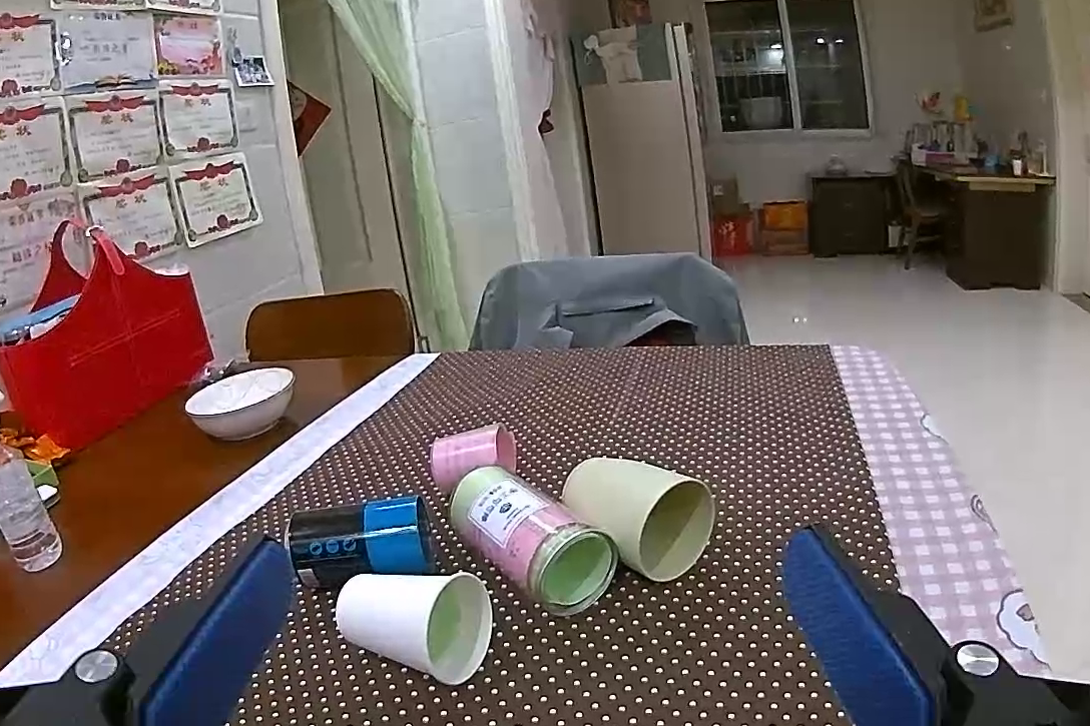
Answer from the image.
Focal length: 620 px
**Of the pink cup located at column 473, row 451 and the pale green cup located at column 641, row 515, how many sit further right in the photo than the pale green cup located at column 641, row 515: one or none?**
none

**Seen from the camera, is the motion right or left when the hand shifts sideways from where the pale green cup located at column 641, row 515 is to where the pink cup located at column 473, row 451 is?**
left

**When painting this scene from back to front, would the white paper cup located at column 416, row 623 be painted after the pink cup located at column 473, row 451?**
yes

